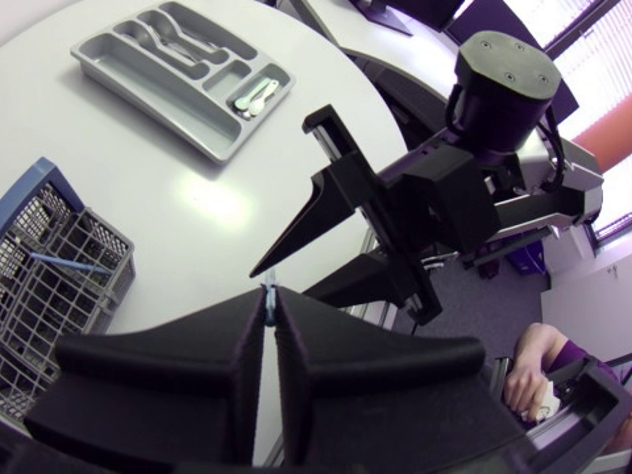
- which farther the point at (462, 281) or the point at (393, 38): The point at (462, 281).
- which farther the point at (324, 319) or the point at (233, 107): The point at (233, 107).
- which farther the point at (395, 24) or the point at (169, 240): The point at (395, 24).
